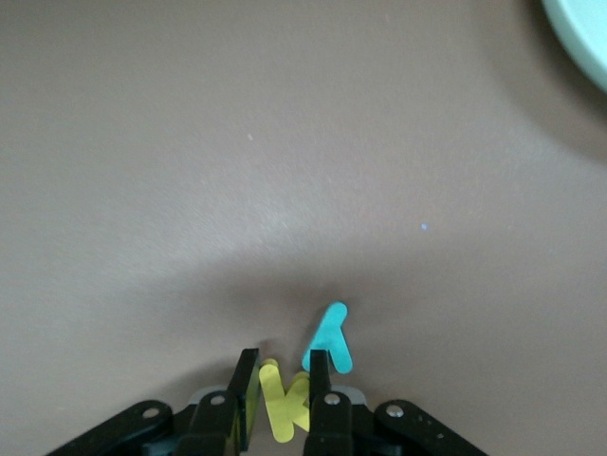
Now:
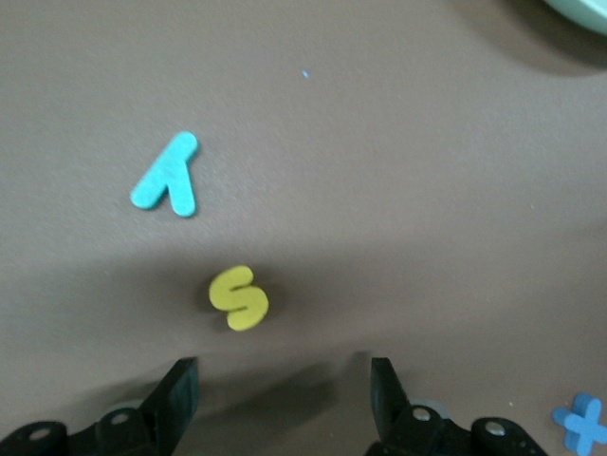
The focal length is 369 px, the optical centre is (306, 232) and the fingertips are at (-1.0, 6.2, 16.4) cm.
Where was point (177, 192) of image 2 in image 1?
[337, 354]
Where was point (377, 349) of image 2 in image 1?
out of view
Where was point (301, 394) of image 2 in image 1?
out of view
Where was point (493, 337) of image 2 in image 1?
out of view
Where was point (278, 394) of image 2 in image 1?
out of view
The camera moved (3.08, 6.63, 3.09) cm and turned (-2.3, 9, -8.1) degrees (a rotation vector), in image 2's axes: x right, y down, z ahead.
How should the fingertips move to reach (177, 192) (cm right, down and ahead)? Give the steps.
Match in image 1: (337, 354)
Lens distortion: small
Without the rotation = (337, 354) rotated by (2.3, -9, 8.1) degrees = (263, 337)
Shift in y = 337 - 192 = 145 px
Pixels from centre = 337 - 232 = 105 px
Depth = (focal length * move down - pixels from centre * move ahead) / shift = (369 * 6.63 - 105 * 3.09) / 145 = (2446.47 - 324.45) / 145 = 2122.02 / 145 = 14.6 cm
Right of the camera = (x - centre x) * depth / focal length = (177 - 306) * 14.6 / 369 = -5.1 cm
Down from the camera = (y - centre y) * depth / focal length = (192 - 232) * 14.6 / 369 = -1.6 cm
Offset = (right, down, depth) - fingertips = (-5.1, -1.6, 14.6) - (-1.0, 6.2, 16.4) = (-4.1, -7.8, -1.8) cm
If I closed now, would that point be between the fingertips? no
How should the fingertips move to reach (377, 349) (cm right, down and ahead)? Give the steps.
Match in image 1: out of view, so can't triangulate
Depth by eye: about 16.9 cm
Right of the camera = (x - centre x) * depth / focal length = (377 - 306) * 16.9 / 369 = 3.3 cm
Down from the camera = (y - centre y) * depth / focal length = (349 - 232) * 16.9 / 369 = 5.4 cm
Offset = (right, down, depth) - fingertips = (3.3, 5.4, 16.9) - (-1.0, 6.2, 16.4) = (4.3, -0.8, 0.5) cm
If I closed now, would that point be between the fingertips? maybe
